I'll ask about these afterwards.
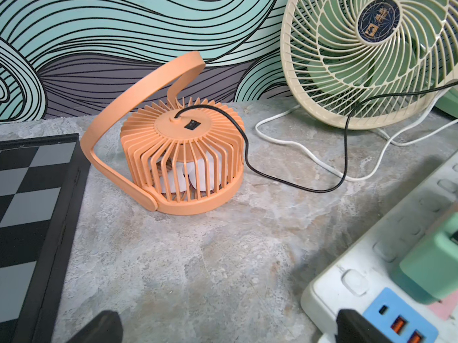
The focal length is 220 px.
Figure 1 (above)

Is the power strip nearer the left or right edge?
right
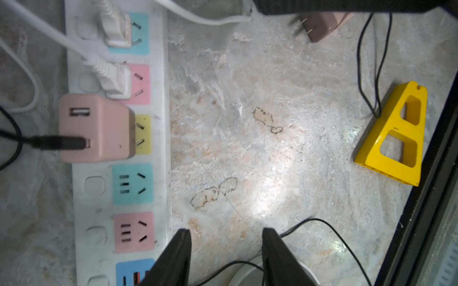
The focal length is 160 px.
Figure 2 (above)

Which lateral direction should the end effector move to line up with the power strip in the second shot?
left
